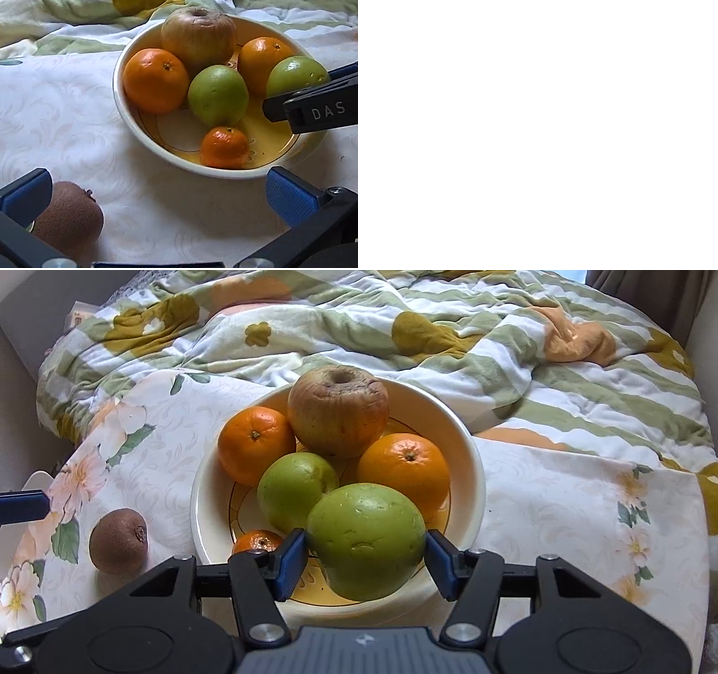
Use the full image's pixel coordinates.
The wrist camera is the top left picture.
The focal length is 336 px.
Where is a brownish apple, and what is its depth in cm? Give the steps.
Pixel: (198, 39)
Edges: (173, 11), (227, 62)
Span in pixels = √((227 − 173)² + (62 − 11)²) = 74 px
Real span ≈ 6.7 cm
Depth = focal length × real span / span in pixels = 336 × 6.7 / 74 = 30.4 cm
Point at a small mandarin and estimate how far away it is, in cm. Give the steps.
Pixel: (224, 147)
Edges: (200, 144), (251, 151)
Span in pixels = √((251 − 200)² + (151 − 144)²) = 51 px
Real span ≈ 3.9 cm
Depth = focal length × real span / span in pixels = 336 × 3.9 / 51 = 25.7 cm
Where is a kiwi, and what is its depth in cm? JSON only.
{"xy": [68, 223], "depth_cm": 19.7}
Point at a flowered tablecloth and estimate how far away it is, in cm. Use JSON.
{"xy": [32, 113], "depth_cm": 30.1}
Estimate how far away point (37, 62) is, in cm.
35.2
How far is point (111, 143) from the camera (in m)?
0.281
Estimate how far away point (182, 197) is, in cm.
24.8
